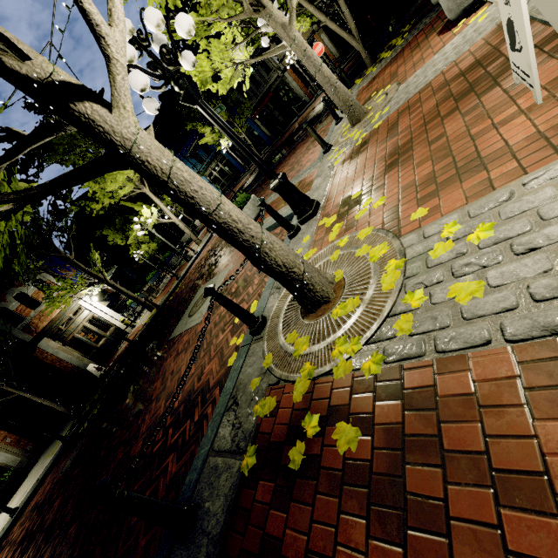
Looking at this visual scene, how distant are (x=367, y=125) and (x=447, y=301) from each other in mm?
5258

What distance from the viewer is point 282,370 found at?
8.73ft

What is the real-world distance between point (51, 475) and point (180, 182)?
11.4 meters

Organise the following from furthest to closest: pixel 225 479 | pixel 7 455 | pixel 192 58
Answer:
1. pixel 7 455
2. pixel 192 58
3. pixel 225 479

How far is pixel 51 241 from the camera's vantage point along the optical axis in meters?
12.1

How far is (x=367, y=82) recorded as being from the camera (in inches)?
350

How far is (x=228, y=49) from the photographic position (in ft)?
22.0

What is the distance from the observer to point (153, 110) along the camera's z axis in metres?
4.25

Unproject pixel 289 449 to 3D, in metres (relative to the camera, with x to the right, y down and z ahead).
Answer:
(0.07, 1.25, 2.05)

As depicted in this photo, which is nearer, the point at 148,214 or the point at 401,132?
the point at 401,132

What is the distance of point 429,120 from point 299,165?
6350mm

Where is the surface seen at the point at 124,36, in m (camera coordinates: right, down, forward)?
(-1.01, -1.59, 1.82)

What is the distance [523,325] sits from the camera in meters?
1.39

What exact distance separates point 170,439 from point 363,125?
6826 millimetres

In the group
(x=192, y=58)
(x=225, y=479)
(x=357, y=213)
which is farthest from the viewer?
(x=192, y=58)

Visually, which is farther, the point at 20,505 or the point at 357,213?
the point at 20,505

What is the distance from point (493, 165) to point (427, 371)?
1.85m

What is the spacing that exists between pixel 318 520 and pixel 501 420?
1110 millimetres

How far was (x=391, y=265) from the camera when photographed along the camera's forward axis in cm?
240

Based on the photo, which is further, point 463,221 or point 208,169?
point 208,169

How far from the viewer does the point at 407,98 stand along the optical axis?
16.1ft

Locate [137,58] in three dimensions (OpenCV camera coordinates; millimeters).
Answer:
(-1809, -2811, 3562)

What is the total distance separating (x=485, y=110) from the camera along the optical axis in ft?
9.52
